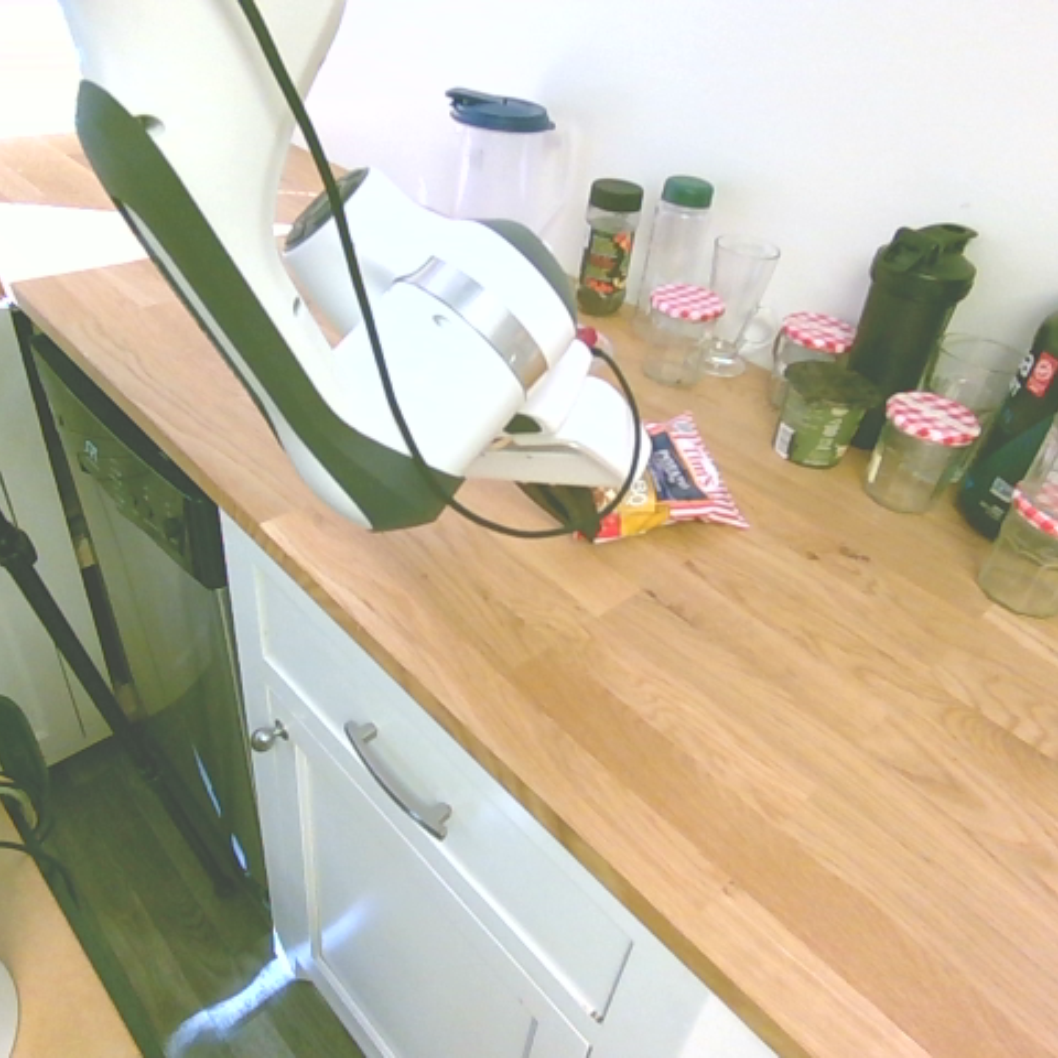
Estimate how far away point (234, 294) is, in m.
0.34
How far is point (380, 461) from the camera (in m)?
0.42
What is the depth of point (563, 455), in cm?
59.2
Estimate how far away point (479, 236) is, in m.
0.44
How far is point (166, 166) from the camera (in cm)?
30.4
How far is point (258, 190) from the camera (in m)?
0.32
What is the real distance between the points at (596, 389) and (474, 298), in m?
0.15
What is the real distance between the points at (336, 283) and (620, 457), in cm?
21.2
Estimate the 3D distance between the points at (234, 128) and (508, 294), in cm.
16.4
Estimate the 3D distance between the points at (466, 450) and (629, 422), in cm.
16.5
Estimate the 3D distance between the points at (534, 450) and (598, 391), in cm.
6.9
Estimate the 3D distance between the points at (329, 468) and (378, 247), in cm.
12.8
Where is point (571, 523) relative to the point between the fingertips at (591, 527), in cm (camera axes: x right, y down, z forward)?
-1.8, -0.4, -2.0
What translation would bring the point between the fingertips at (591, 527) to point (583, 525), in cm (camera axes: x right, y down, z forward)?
-1.0, -0.2, -2.6
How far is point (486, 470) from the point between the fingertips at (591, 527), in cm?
11.2
